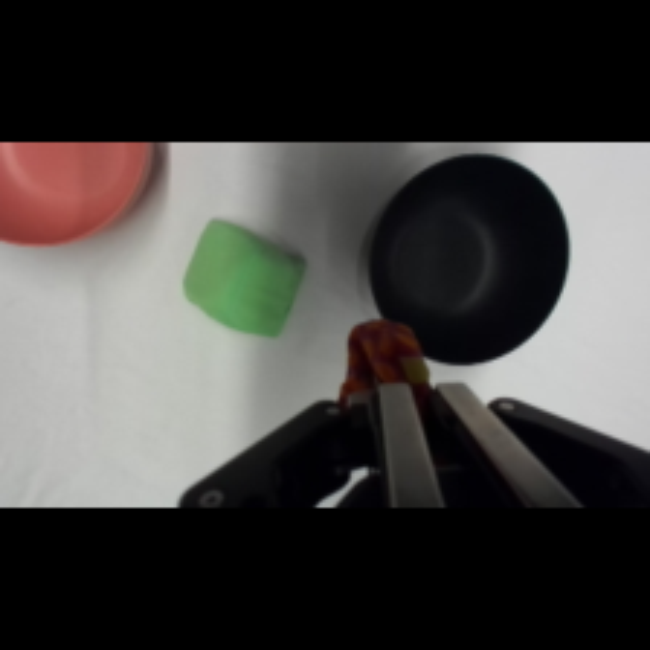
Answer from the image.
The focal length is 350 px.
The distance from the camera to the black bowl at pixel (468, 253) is 35cm.
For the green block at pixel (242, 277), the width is 10cm.
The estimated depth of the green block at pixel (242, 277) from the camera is 30cm.
